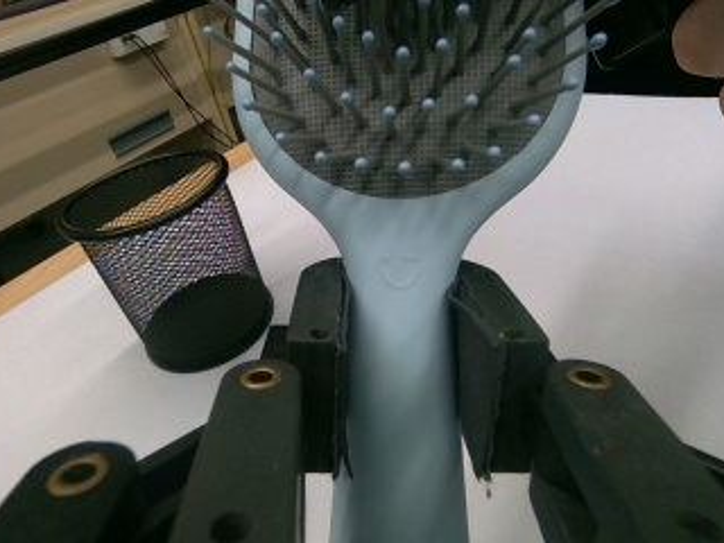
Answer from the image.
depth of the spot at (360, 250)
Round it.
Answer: Somewhere near 9 cm.
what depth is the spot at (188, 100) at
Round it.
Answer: Around 151 cm.
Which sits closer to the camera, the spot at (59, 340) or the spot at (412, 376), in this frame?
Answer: the spot at (412, 376)
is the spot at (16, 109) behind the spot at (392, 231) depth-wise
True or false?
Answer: True
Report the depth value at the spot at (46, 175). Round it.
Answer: Estimated at 127 cm.
